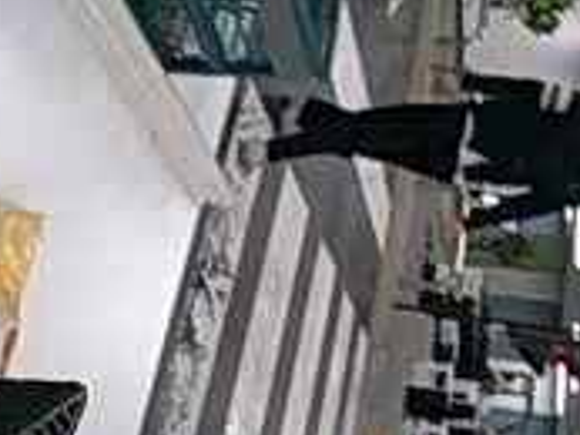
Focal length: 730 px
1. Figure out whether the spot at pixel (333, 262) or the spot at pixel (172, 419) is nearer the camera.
The spot at pixel (172, 419).
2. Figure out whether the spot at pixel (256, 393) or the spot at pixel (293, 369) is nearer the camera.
The spot at pixel (256, 393).
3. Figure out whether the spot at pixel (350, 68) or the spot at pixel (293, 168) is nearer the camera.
The spot at pixel (293, 168).
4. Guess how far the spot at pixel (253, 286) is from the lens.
11.0 ft.
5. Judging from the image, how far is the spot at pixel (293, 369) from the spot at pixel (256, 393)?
2.1 ft.
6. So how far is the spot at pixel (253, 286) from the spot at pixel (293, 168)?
2.4 ft.
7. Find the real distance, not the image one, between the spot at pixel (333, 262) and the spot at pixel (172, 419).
7.8 ft.
